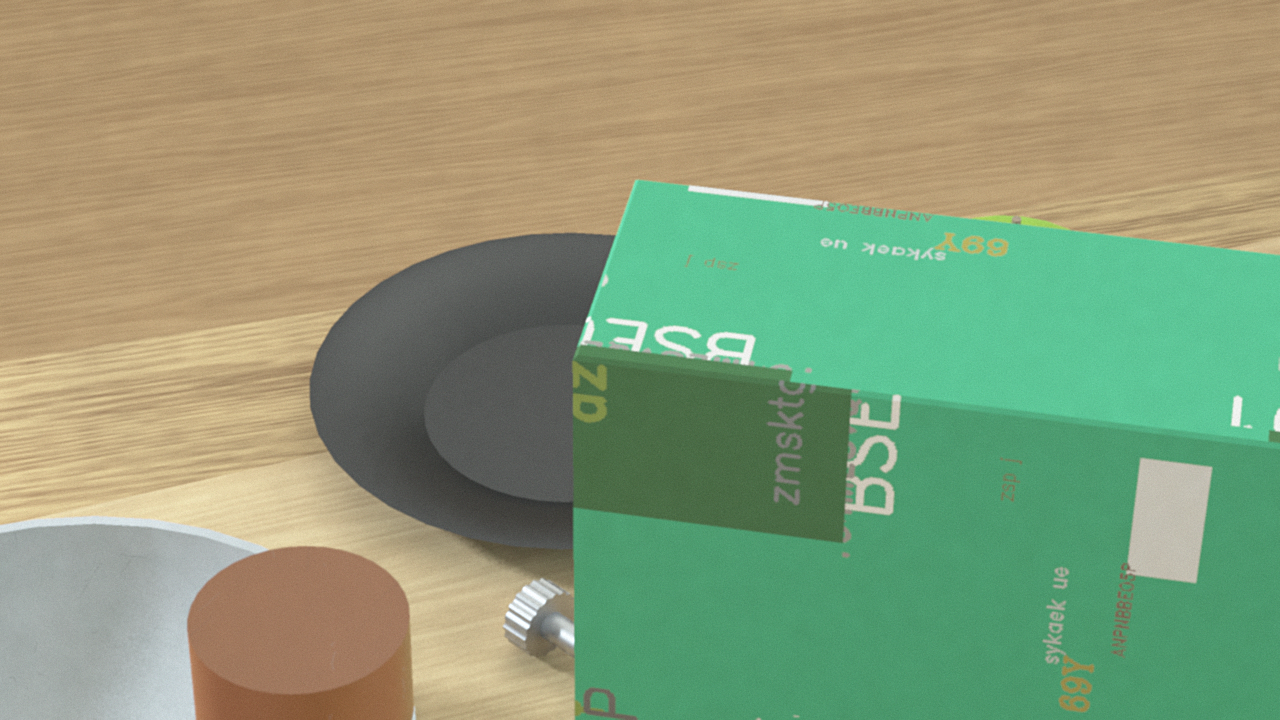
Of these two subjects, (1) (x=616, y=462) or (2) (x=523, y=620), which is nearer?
(1) (x=616, y=462)

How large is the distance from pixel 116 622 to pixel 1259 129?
197.3 centimetres

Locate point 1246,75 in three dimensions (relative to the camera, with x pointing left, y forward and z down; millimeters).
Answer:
(-491, 2800, -230)

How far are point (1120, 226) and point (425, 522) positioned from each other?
262 millimetres

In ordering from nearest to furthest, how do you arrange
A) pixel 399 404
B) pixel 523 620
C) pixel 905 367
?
pixel 905 367
pixel 523 620
pixel 399 404

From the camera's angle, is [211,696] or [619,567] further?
[619,567]

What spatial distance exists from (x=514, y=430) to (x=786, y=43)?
1889 millimetres

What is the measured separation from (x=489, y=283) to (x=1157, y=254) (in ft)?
1.221

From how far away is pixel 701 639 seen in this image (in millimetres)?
681

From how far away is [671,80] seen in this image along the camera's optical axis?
9.146ft

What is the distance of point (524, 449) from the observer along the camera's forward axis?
96.5cm

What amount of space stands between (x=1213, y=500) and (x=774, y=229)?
0.103 metres

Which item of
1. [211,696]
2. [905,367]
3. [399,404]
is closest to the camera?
[211,696]

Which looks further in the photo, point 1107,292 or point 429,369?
point 429,369

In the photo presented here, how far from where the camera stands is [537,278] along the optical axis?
101.8 centimetres

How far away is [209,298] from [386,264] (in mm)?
135

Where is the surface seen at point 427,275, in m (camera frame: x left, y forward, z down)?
(0.062, 1.014, -0.025)

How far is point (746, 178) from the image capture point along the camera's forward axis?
8.785 feet

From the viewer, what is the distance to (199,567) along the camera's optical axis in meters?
0.878

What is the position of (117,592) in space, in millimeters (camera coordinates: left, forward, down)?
(133, 883, 59)

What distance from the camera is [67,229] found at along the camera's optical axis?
103.02 inches

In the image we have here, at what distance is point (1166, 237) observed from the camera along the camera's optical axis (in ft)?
3.471

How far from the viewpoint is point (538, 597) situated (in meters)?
0.893
